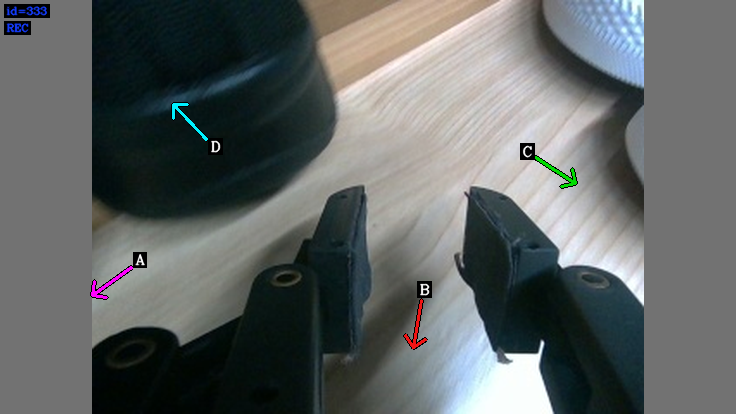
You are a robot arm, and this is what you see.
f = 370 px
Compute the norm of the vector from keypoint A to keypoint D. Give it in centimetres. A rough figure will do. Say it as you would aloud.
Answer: Seven centimetres
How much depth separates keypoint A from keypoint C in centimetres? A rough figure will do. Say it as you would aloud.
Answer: Three centimetres
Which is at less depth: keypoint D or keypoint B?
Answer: Keypoint D
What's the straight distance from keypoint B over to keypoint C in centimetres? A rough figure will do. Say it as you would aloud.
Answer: Nine centimetres
